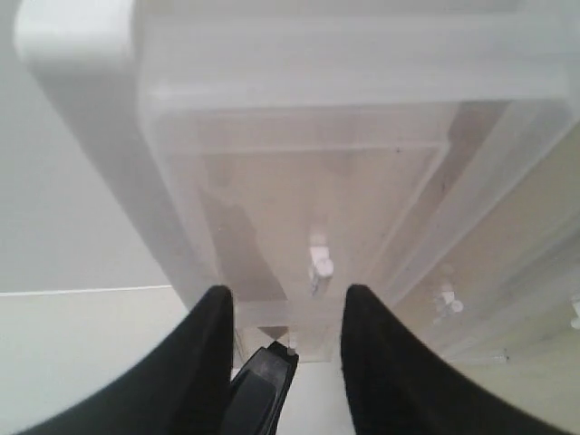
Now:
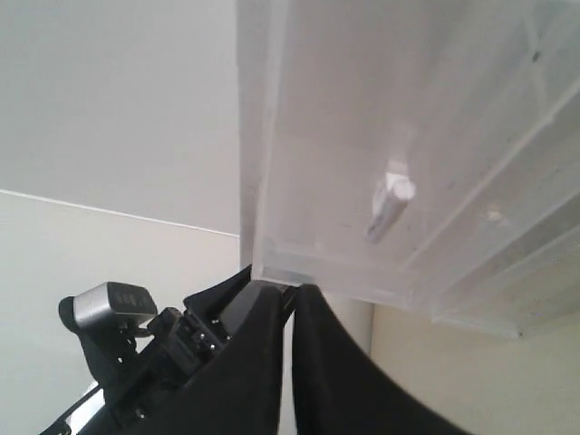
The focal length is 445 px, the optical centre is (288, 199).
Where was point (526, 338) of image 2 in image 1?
[513, 362]
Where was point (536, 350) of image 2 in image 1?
[523, 373]
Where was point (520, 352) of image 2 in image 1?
[510, 375]
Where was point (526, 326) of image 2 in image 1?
[510, 349]
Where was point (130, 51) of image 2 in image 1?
[64, 146]
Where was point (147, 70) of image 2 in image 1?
[86, 159]
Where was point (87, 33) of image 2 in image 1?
[16, 139]
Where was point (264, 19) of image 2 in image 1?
[172, 225]
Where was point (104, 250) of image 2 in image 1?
[85, 331]
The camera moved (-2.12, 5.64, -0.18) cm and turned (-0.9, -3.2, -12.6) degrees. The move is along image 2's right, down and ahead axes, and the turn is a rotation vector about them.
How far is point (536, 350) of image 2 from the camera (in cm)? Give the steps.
Same point in image 1: (523, 373)
Lens distortion: small
With the camera's turn undone = (523, 373) rotated by (0.9, 3.2, 12.6) degrees = (509, 421)
Disparity in y = 421 − 350 = 71 px
Pixels from centre = 421 − 199 = 222 px
Depth = (focal length × move down − pixels from centre × move ahead) / disparity = (445 × 5.64 − 222 × (-0.18)) / 71 = (2509.8 − (-39.96)) / 71 = 2549.76 / 71 = 35.9 cm
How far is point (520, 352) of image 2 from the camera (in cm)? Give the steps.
Same point in image 1: (510, 375)
Lens distortion: small
With the camera's turn undone = (510, 375) rotated by (0.9, 3.2, 12.6) degrees = (496, 419)
Disparity in y = 419 − 352 = 67 px
Pixels from centre = 419 − 199 = 220 px
Depth = (focal length × move down − pixels from centre × move ahead) / disparity = (445 × 5.64 − 220 × (-0.18)) / 67 = (2509.8 − (-39.6)) / 67 = 2549.4 / 67 = 38.1 cm
